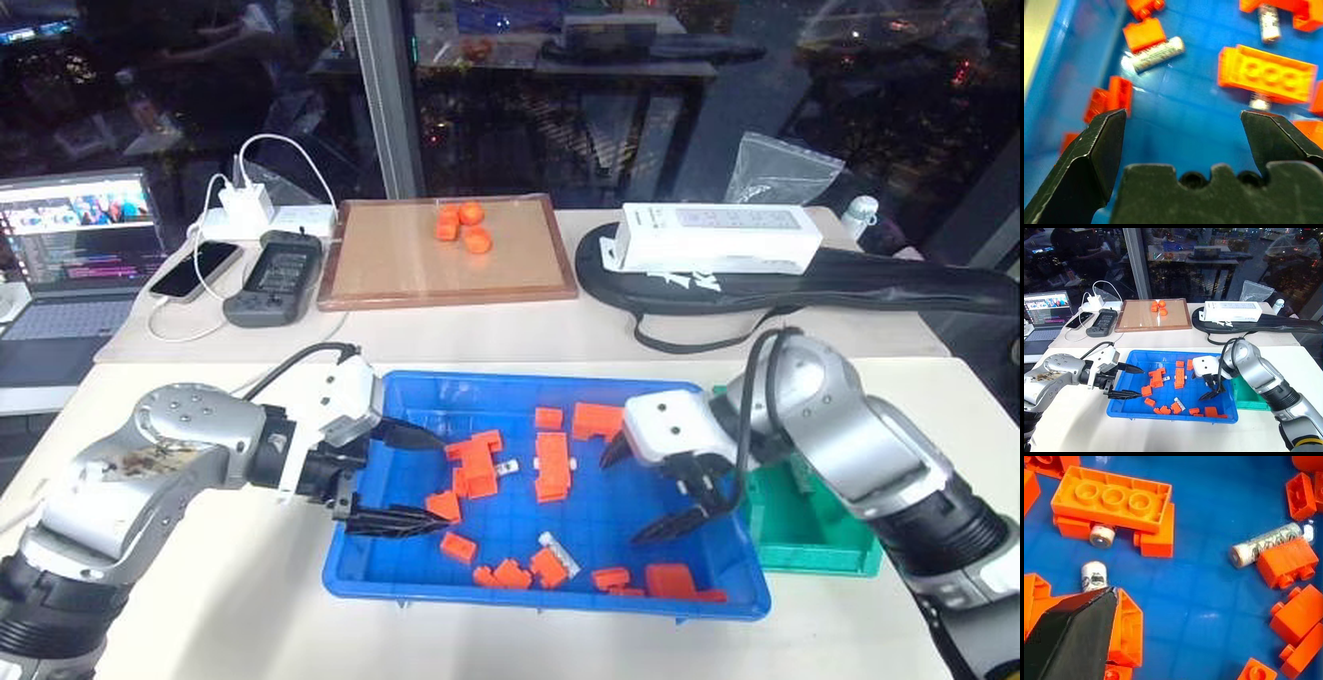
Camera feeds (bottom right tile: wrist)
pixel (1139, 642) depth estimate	19.3 centimetres
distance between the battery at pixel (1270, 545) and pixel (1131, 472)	10.6 centimetres
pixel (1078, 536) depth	23.3 centimetres
